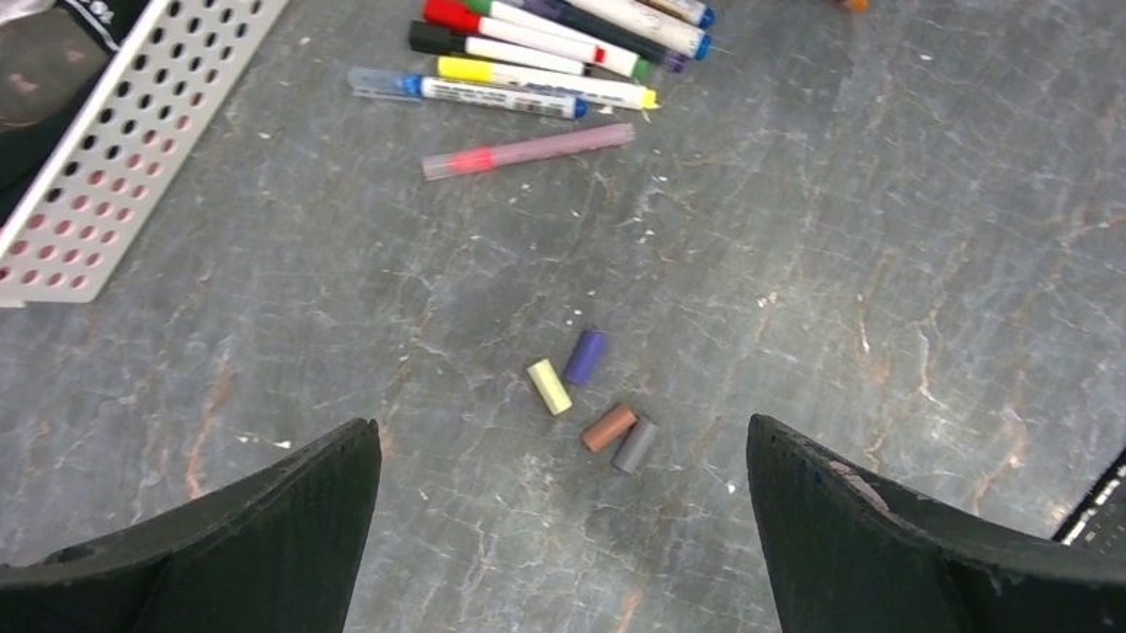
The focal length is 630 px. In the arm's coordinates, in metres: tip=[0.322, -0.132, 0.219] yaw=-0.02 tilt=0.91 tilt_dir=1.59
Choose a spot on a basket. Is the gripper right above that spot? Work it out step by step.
Basket: at (131, 146)
Going straight down, the gripper lands at: (583, 394)
Gap right in the image ~ -0.225 m
Gap up in the image ~ 0.130 m
Image right, in the arm's axes = (cos(yaw), sin(yaw)) = (cos(-0.02), sin(-0.02)) = (1.000, -0.020)
Image up, in the arm's axes = (-sin(yaw), cos(yaw)) = (0.020, 1.000)
Move = gap right * image right + gap up * image up = -0.225 * (1.000, -0.020) + 0.130 * (0.020, 1.000) = (-0.222, 0.135) m
Target = tip + move = (0.322, -0.132) + (-0.222, 0.135) = (0.100, 0.003) m
Distance to move = sqrt((-0.222)**2 + 0.135**2) = 0.260 m
Lined up (within 0.02 m)? 0.260 >= 0.02, so no
